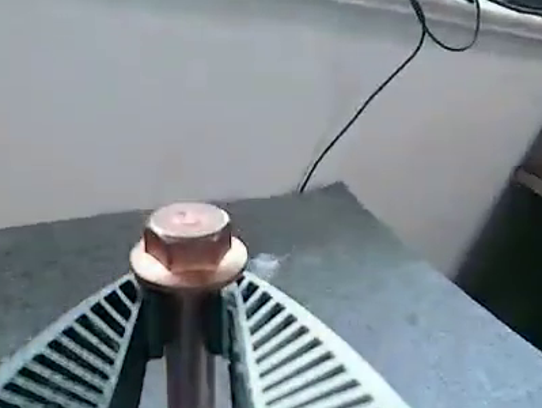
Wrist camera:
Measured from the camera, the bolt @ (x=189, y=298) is 11.5 centimetres away.
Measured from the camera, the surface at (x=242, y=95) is 57.3 centimetres away.
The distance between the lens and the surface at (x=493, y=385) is 55.4 centimetres.
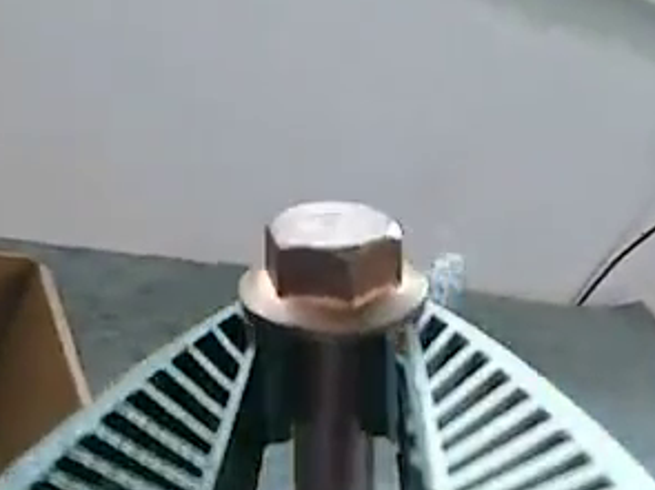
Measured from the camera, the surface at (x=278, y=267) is 11.4 centimetres away.
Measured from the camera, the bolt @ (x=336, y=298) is 11.3 centimetres away.
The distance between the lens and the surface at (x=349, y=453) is 11.6 centimetres.
